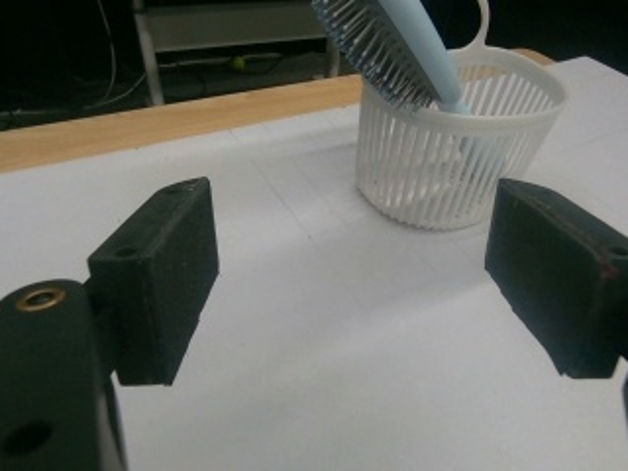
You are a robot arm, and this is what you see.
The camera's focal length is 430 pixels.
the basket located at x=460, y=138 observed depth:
244 millimetres.
